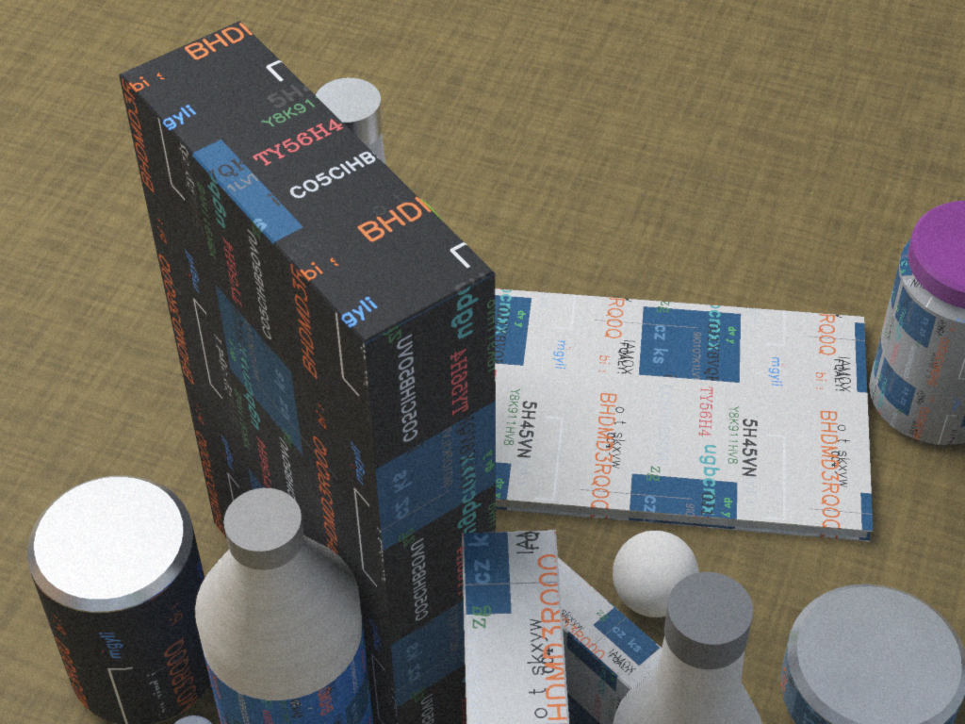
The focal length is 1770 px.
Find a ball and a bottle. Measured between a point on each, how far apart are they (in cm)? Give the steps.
Ball: pixel (651, 570), depth ≈ 86.0 cm
Bottle: pixel (282, 622), depth ≈ 70.2 cm
Difference across the image ≈ 16.2 cm
Depth difference = 86.0 - 70.2 = 15.8 cm
Straight-line distance = √(difference across the image² + depth difference²) = √(16.2² + 15.8²) = 22.6 cm
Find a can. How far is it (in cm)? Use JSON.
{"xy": [873, 660], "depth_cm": 83.3}
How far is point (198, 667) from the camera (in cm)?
84.0
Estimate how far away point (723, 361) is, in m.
0.986
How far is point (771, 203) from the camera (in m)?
1.080
